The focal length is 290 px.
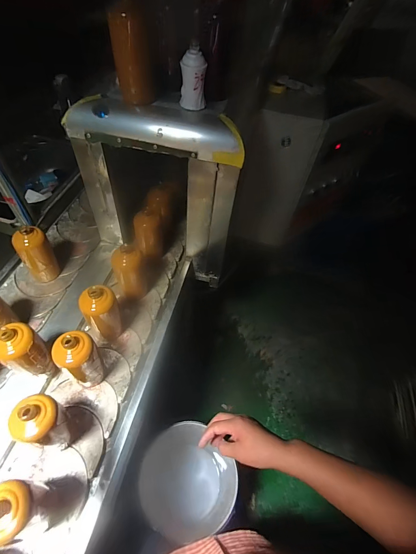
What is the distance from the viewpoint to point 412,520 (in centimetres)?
34.5

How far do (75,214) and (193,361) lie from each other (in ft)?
3.132

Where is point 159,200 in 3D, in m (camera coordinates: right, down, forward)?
(-0.156, -0.249, 0.942)

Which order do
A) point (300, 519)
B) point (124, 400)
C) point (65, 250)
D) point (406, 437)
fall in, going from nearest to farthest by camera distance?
1. point (124, 400)
2. point (65, 250)
3. point (300, 519)
4. point (406, 437)

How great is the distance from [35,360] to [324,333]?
4.889ft

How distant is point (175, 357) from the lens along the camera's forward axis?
5.160ft

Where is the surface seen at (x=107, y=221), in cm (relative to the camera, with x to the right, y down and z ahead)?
(-31.4, -17.3, 91.0)

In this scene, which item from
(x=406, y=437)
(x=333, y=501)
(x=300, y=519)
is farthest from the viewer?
(x=406, y=437)

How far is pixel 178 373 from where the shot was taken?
61.51 inches

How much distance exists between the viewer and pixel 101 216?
0.893m

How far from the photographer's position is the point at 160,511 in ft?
3.471

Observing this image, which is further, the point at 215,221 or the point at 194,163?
the point at 215,221

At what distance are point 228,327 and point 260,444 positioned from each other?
114.5 cm

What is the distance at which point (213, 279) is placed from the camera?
1.009 metres

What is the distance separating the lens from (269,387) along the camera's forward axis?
1.450m

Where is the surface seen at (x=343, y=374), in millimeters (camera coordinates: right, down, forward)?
(736, 529, 1578)

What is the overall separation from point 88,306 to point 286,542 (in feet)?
3.836

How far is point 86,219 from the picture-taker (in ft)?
3.510

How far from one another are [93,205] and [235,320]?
985mm

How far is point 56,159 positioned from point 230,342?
1327 millimetres

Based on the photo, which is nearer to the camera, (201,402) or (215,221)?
(215,221)

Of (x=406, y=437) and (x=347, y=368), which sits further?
(x=347, y=368)

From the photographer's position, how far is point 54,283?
900 mm
